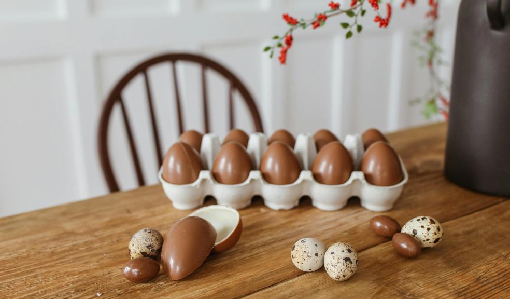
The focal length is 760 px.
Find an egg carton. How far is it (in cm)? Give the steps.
Position in the image: (282, 191)
Edges: (158, 176), (407, 180)
Apparent size = √((407 - 158)² + (180 - 176)²) = 249 px
Real size ≈ 24.7 cm
Depth = focal length × real size / apparent size = 760 × 24.7 / 249 = 75.4 cm
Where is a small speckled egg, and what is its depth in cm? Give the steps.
Position in the image: (340, 261)
Edges: (339, 280), (341, 242)
Apparent size = √((341 - 339)² + (280 - 242)²) = 38 px
Real size ≈ 3.2 cm
Depth = focal length × real size / apparent size = 760 × 3.2 / 38 = 64.0 cm
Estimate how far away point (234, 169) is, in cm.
75.3
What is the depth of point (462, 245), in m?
0.69
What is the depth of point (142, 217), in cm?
76.0
